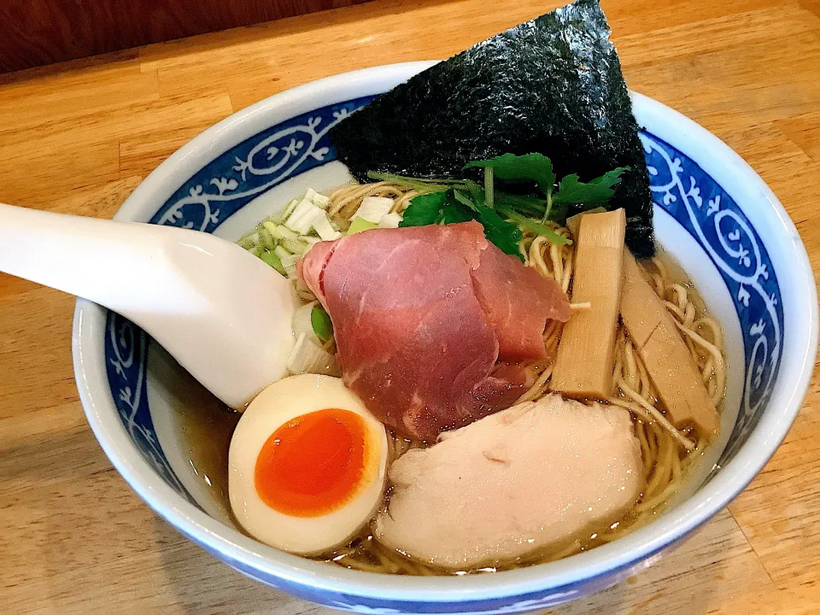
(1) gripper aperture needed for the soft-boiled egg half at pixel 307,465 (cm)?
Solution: 4.4 centimetres.
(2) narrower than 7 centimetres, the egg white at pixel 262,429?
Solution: Yes.
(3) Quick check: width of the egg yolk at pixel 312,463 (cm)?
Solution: 3.6 centimetres.
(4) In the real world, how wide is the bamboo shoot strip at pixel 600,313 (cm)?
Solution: 1.4 centimetres.
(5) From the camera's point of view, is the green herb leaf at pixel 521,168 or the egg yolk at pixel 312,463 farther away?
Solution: The green herb leaf.
